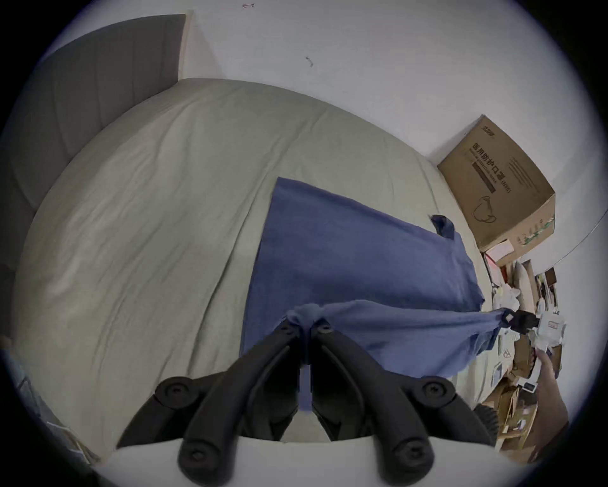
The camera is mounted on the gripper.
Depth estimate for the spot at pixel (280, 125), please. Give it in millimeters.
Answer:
398 mm.
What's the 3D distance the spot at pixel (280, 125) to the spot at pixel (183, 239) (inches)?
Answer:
14.8 in.
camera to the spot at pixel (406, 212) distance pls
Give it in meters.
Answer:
0.392 m.
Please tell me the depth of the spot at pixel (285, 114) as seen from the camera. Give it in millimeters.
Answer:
445 mm.
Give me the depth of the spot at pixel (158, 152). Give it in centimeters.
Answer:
23.9 cm.
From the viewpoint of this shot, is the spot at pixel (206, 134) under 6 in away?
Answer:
No.
